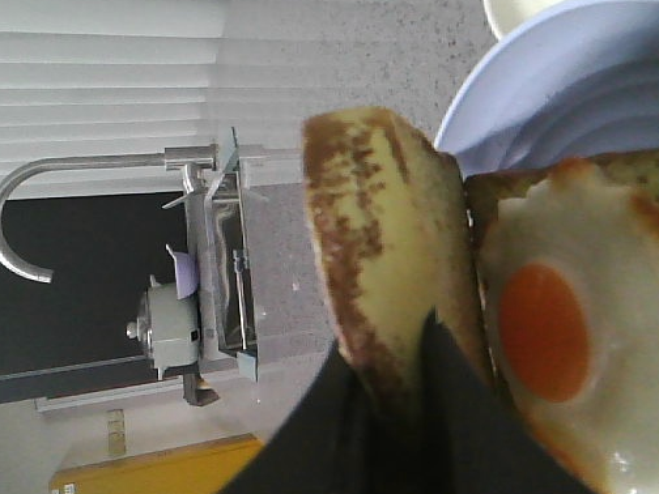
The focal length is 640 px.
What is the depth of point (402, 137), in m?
0.120
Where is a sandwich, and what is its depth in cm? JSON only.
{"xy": [616, 292], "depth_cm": 15.2}
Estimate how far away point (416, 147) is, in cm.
14.2
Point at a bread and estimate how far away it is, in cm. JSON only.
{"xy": [387, 217], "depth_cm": 10.6}
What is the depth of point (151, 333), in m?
1.743
